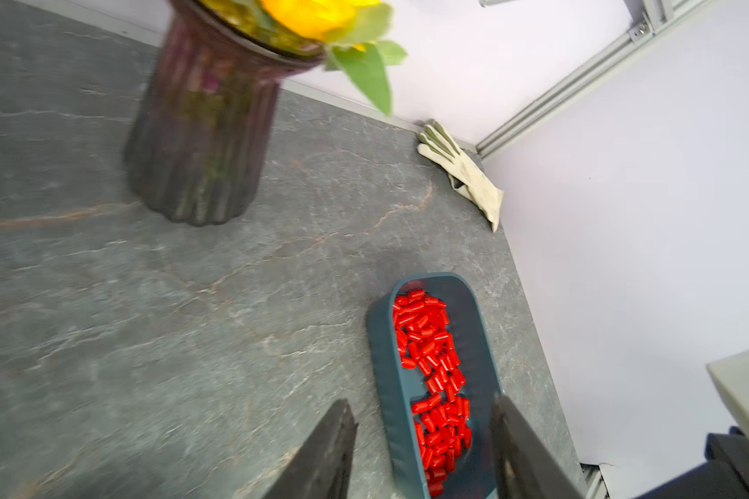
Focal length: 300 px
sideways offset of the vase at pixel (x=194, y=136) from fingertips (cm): left 16
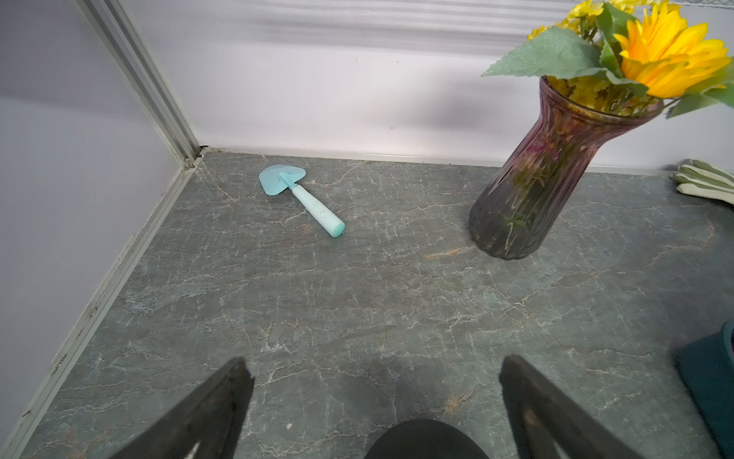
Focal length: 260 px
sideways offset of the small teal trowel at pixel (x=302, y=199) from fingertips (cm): left 10
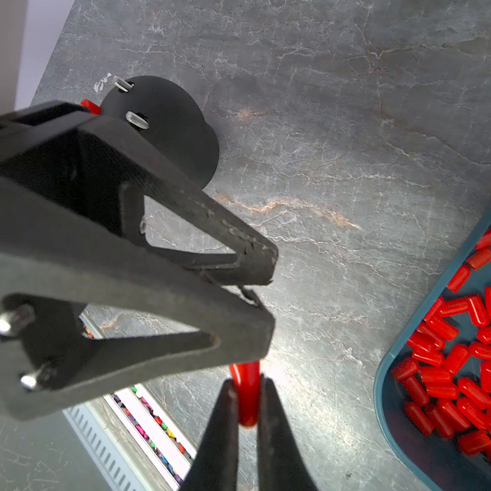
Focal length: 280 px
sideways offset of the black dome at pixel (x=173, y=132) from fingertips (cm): left 7
